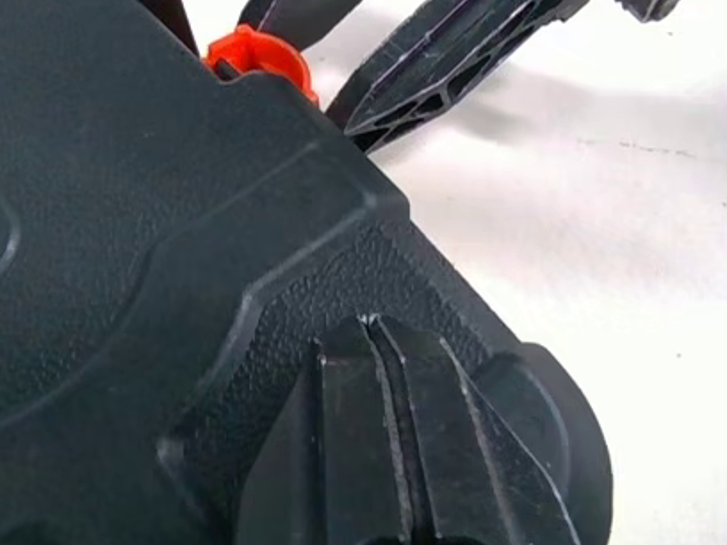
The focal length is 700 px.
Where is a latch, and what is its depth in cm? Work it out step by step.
Pixel: (257, 54)
Edge pixels: (211, 44), (309, 73)
Size in pixels = sqrt((309 - 211)^2 + (73 - 44)^2) = 102 px
True size: about 2.4 cm
Distance = focal length * true size / size in pixels = 700 * 2.4 / 102 = 16.5 cm
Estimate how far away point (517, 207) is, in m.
0.180
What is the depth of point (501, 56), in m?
0.162
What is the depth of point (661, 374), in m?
0.158
